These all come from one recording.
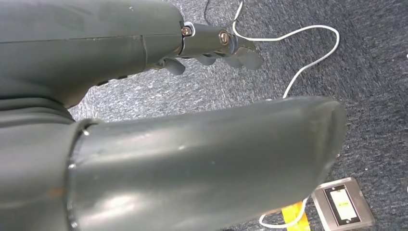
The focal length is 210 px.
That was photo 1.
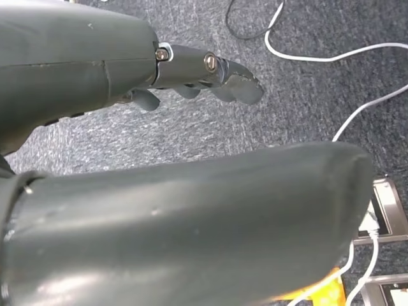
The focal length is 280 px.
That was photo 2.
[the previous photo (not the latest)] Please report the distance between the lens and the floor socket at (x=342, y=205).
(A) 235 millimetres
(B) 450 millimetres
(B) 450 millimetres
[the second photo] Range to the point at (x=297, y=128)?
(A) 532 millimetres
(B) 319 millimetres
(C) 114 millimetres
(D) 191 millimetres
(A) 532 millimetres
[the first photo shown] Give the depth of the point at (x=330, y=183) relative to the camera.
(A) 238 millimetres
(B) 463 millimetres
(B) 463 millimetres
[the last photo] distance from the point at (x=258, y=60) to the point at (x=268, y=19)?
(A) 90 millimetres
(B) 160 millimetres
(A) 90 millimetres
